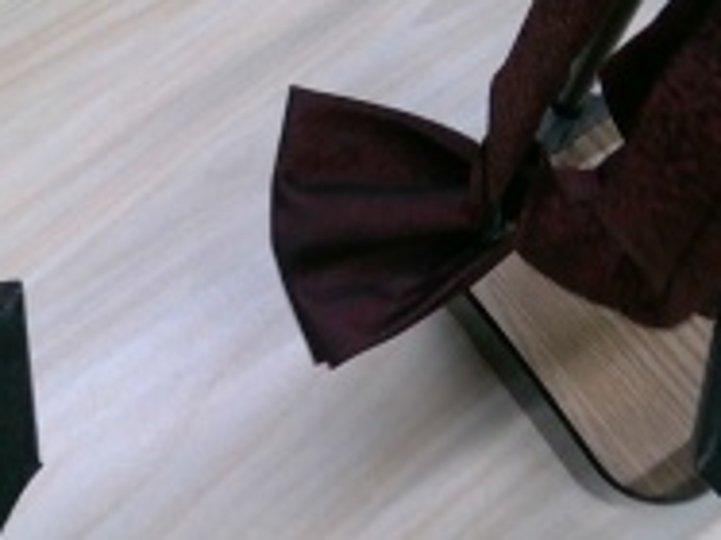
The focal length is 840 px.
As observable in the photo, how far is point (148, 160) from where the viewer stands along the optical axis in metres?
0.270

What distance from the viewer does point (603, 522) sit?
230 mm

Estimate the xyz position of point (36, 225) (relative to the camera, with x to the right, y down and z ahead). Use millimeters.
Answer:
(-104, -14, 264)

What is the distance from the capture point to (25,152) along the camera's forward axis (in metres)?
0.272

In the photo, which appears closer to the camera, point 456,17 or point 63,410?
point 63,410

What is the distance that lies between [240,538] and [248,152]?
4.71 inches

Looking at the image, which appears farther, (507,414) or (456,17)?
(456,17)

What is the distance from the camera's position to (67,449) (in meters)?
0.240

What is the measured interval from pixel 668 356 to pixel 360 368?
0.087 meters

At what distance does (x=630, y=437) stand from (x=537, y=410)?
26 mm

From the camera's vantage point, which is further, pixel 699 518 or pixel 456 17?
pixel 456 17

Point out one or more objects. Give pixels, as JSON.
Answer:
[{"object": "bow tie", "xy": [399, 233]}]

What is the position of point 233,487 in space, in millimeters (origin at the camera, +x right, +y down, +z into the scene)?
(-37, 63, 235)

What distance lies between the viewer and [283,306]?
0.828 feet

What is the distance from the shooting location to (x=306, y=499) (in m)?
0.234

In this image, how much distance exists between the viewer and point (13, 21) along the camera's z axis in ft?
0.946

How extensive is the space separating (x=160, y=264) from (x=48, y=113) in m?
0.068

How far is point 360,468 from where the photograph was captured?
0.236m
